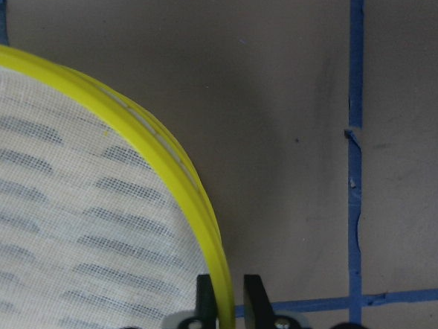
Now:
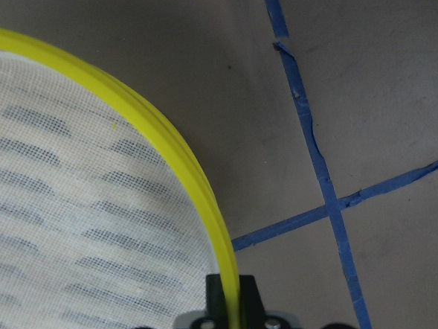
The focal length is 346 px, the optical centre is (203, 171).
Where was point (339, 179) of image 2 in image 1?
[369, 276]
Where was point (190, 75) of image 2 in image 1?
[258, 137]
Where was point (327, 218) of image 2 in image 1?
[346, 310]
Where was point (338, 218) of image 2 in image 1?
[357, 313]
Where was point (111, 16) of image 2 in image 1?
[202, 62]
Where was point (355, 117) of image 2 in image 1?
[401, 222]
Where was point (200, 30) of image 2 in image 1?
[280, 98]
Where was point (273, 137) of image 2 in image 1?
[318, 217]
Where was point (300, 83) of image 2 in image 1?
[359, 175]
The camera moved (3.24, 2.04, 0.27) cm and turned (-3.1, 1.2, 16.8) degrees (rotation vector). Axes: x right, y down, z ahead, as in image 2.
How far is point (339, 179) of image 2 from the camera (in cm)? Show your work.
Match in image 1: (369, 276)
Lens distortion: small
Corrected for the turn = (369, 276) rotated by (3.1, -1.2, -16.8) degrees = (379, 205)
Disparity in x = 379 − 339 = 40 px
Pixels from centre = 379 − 203 = 176 px
Depth = (focal length × move right − pixels from centre × move ahead) ÷ disparity = (346 × 3.24 − 176 × 0.27) ÷ 40 = (1121.04 − 47.52) ÷ 40 = 1073.52 ÷ 40 = 26.8 cm
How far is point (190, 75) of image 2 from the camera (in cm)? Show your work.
Match in image 1: (258, 137)
Lens distortion: small
Corrected for the turn = (258, 137) rotated by (3.1, -1.2, -16.8) degrees = (236, 105)
Disparity in x = 236 − 190 = 46 px
Pixels from centre = 236 − 203 = 33 px
Depth = (focal length × move right − pixels from centre × move ahead) ÷ disparity = (346 × 3.24 − 33 × 0.27) ÷ 46 = (1121.04 − 8.91) ÷ 46 = 1112.13 ÷ 46 = 24.2 cm
